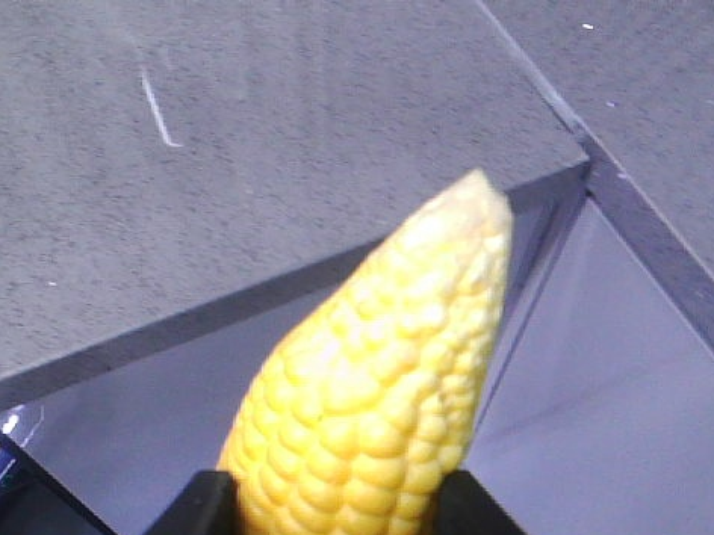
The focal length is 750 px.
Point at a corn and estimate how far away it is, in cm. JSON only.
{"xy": [354, 422], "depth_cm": 10.4}
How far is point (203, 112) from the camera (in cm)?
54.5
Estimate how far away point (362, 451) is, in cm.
10.3
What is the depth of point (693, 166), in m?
0.485
